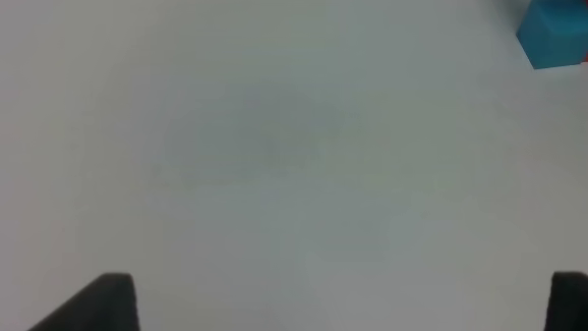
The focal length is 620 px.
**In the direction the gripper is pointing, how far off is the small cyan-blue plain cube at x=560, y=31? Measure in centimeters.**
About 33.5 centimeters

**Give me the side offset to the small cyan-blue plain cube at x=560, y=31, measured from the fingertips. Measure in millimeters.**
Right 161 millimeters

